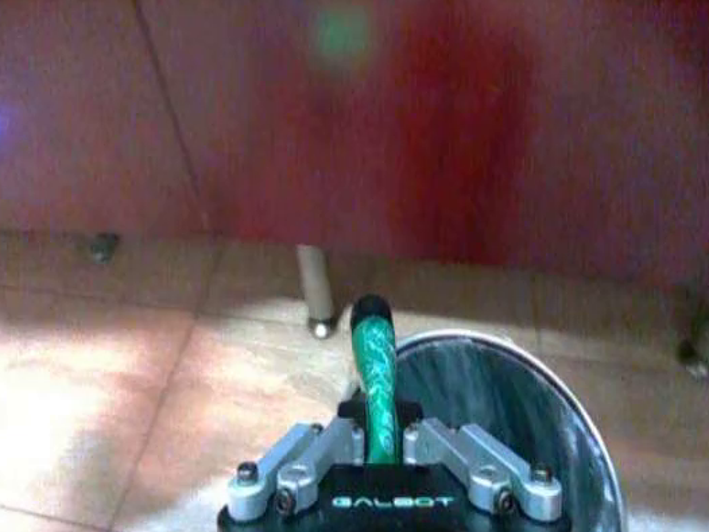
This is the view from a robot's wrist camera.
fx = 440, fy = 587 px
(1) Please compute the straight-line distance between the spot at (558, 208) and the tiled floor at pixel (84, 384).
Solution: Somewhere around 74.8 centimetres.
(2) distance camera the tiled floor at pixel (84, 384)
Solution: Estimated at 73.0 centimetres.
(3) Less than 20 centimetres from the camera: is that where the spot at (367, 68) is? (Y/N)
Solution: N
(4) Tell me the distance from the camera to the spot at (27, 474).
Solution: Around 64.8 centimetres.
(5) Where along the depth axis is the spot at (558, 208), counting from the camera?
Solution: Roughly 48.0 centimetres from the viewpoint.
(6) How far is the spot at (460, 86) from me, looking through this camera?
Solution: It's roughly 42.4 centimetres from the lens.
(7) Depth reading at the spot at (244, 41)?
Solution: 43.9 centimetres or so.
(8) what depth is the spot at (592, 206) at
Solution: Close to 47.2 centimetres.
